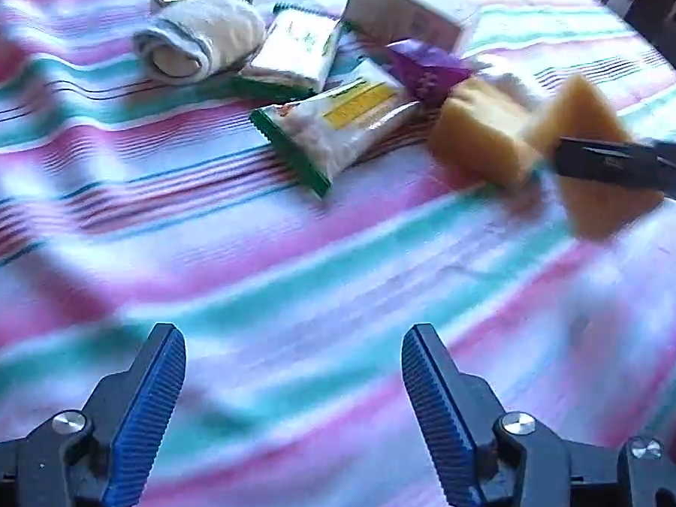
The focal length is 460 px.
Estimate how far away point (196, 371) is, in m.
0.167
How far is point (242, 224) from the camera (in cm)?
21.7
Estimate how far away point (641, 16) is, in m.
1.808
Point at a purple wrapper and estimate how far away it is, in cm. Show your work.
Location: (426, 69)
Opposite edges: (401, 40), (451, 90)
Size in pixels = √((451 − 401)² + (90 − 40)²) = 71 px
Physical size ≈ 4.5 cm
Distance from the camera = focal length × physical size / size in pixels = 460 × 4.5 / 71 = 29.2 cm
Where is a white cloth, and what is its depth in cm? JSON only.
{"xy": [197, 38], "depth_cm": 24.7}
